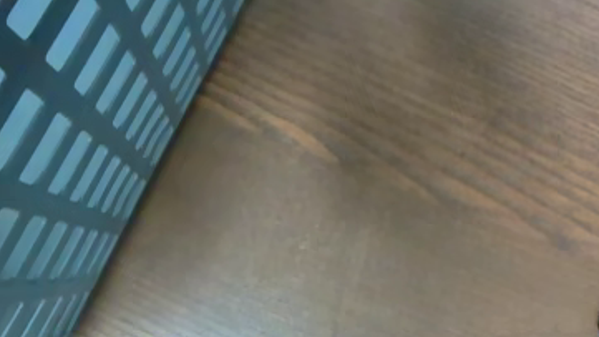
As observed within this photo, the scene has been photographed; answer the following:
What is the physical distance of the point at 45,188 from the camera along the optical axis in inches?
8.12

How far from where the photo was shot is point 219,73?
15.77 inches

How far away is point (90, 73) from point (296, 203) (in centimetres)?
20.1

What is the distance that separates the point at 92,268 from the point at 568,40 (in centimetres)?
37.2

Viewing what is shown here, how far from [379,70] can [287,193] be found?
0.374ft

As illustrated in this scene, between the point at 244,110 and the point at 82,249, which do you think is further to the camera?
the point at 244,110

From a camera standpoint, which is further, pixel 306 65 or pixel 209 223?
pixel 306 65

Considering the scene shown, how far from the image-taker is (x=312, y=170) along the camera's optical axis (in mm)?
384

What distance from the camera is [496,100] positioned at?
0.395m

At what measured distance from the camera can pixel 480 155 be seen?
0.386 metres

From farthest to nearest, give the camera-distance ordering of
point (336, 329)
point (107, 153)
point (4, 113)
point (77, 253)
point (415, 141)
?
point (415, 141), point (336, 329), point (77, 253), point (107, 153), point (4, 113)

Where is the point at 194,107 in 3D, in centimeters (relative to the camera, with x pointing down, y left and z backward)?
(-4.3, 7.3, -39.5)

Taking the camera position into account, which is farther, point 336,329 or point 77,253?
point 336,329

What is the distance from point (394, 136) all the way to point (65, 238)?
0.753ft

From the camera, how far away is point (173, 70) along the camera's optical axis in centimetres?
28.6

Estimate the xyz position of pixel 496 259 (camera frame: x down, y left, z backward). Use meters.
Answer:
(0.065, -0.140, -0.368)

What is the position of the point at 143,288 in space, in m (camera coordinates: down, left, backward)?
(0.081, 0.104, -0.367)

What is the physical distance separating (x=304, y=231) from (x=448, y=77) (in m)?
0.158

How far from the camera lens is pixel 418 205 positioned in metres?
0.378

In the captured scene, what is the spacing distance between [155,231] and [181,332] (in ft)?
0.232

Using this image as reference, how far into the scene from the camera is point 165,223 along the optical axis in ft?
1.234

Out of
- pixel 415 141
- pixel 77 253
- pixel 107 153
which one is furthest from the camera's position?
pixel 415 141

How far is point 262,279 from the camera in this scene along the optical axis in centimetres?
36.7
